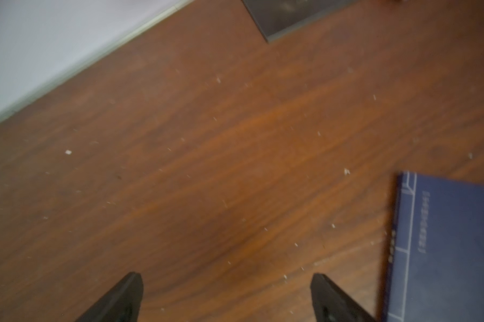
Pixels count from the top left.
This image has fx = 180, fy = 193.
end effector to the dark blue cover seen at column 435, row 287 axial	27mm
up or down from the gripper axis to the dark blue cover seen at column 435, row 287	Down
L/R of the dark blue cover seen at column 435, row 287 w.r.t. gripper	Right
